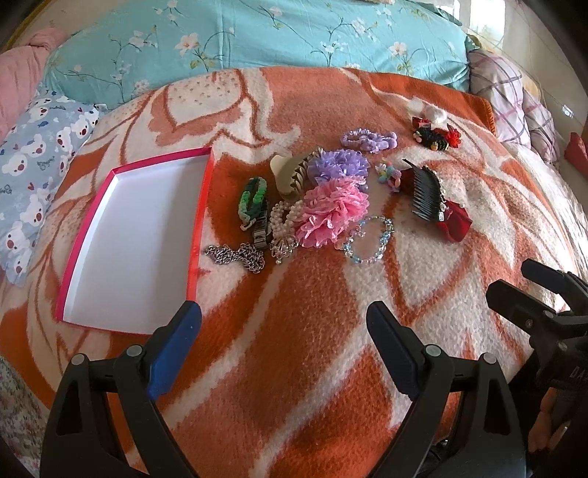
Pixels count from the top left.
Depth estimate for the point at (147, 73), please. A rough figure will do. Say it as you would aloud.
Sixteen inches.
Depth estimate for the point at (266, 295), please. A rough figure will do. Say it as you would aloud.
Nine inches.
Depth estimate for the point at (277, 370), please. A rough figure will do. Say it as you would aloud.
Seven inches.
